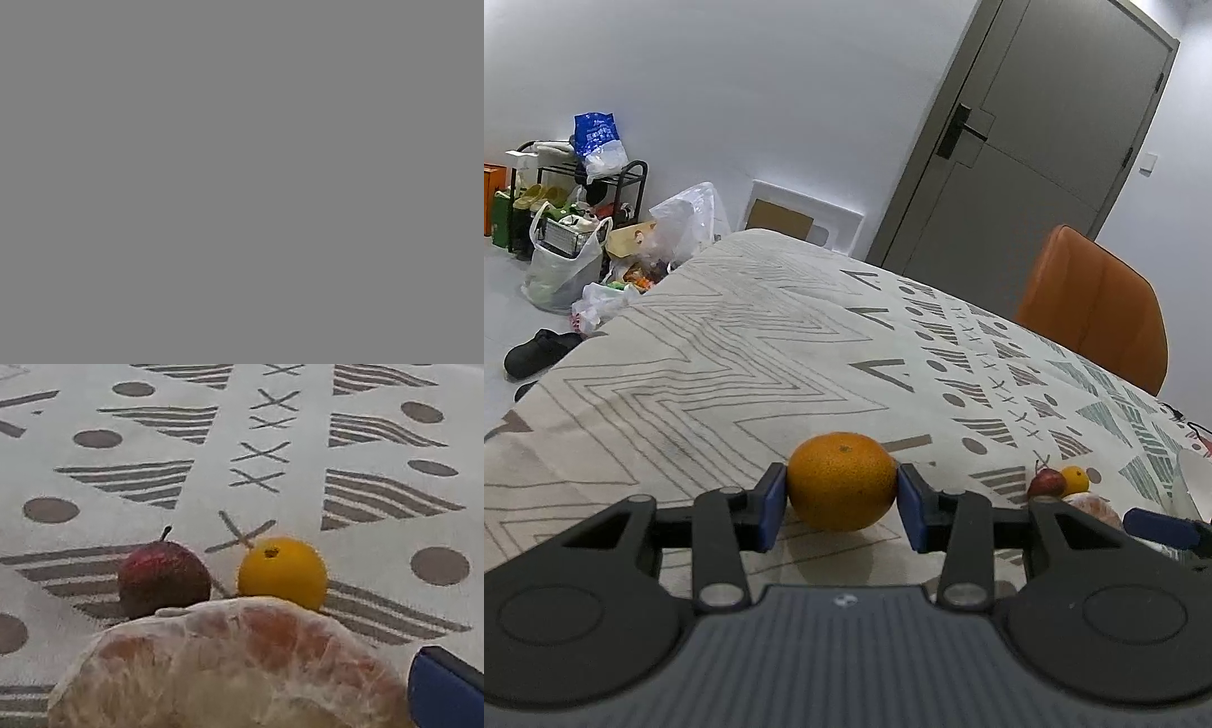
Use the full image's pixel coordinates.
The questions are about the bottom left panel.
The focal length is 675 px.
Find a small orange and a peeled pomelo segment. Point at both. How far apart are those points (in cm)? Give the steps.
Small orange: at (282, 571), depth ≈ 18.2 cm
Peeled pomelo segment: at (235, 696), depth ≈ 15.6 cm
Offset in the image plane ≈ 3.0 cm
Depth offset = 18.2 - 15.6 = 2.6 cm
Total distance = sqrt(offset in the image plane^2 + depth offset^2) = sqrt(3.0^2 + 2.6^2) = 4.0 cm
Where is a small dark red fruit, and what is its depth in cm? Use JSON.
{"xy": [165, 581], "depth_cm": 18.0}
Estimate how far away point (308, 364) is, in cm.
31.5
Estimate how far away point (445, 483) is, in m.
0.234
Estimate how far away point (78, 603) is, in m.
0.197
